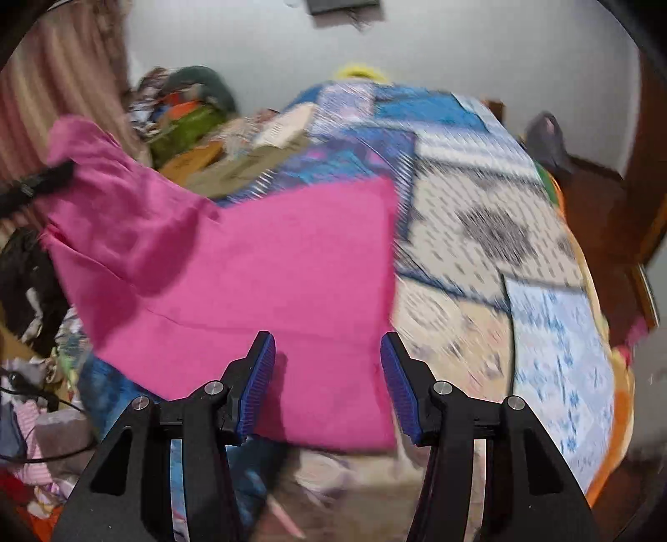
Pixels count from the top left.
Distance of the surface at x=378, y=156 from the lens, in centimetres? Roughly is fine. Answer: 35 centimetres
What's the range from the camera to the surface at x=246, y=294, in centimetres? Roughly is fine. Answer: 16 centimetres
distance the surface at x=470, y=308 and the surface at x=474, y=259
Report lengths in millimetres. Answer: 70 millimetres
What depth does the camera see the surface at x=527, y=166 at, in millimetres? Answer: 308 millimetres
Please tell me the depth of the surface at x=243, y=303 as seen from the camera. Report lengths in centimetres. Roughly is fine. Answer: 15 centimetres
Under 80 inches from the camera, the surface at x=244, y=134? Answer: Yes
